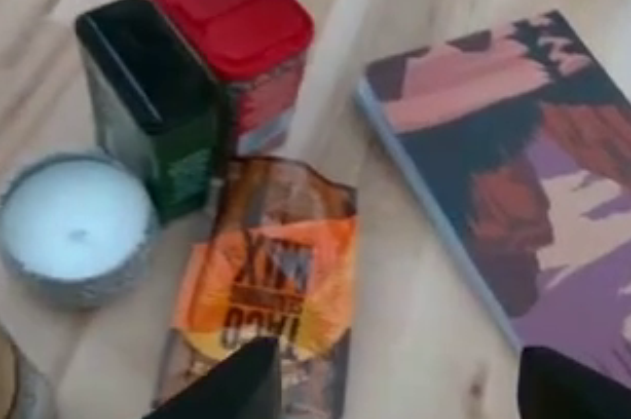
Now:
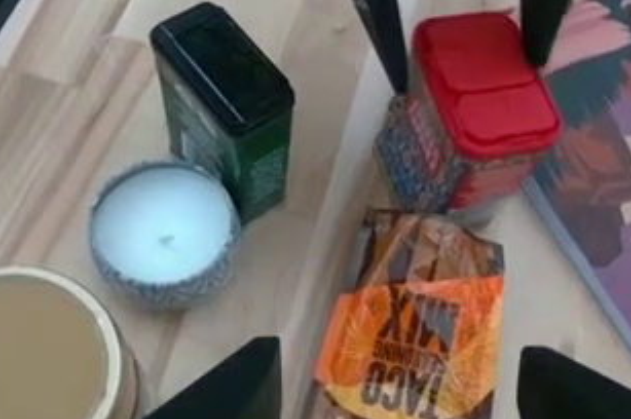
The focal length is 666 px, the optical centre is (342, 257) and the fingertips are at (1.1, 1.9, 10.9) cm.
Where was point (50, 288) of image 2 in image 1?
out of view
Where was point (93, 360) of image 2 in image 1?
out of view
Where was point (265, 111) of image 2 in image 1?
[186, 112]
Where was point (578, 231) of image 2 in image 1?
[493, 276]
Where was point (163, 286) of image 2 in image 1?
[69, 282]
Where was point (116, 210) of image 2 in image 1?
[27, 200]
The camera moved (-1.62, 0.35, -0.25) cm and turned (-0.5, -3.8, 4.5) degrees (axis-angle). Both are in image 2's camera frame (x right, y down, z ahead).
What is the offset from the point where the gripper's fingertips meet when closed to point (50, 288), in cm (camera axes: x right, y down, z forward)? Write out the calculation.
In image 1: out of view, so can't triangulate
Depth by eye ≈ 17.6 cm
Right of the camera = (x − centre x) × depth / focal length = (50 − 342) × 17.6 / 666 = -7.7 cm
Down from the camera = (y − centre y) × depth / focal length = (288 − 257) × 17.6 / 666 = 0.8 cm
Offset = (right, down, depth) − fingertips = (-7.7, 0.8, 17.6) − (1.1, 1.9, 10.9) = (-8.8, -1.1, 6.7) cm
Is that point where the fingertips would close? no
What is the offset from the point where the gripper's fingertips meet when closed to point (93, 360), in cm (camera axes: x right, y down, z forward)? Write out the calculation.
In image 1: out of view, so can't triangulate
Depth by eye ≈ 17.0 cm
Right of the camera = (x − centre x) × depth / focal length = (93 − 342) × 17.0 / 666 = -6.4 cm
Down from the camera = (y − centre y) × depth / focal length = (360 − 257) × 17.0 / 666 = 2.6 cm
Offset = (right, down, depth) − fingertips = (-6.4, 2.6, 17.0) − (1.1, 1.9, 10.9) = (-7.5, 0.7, 6.1) cm
Is that point where the fingertips would close? no
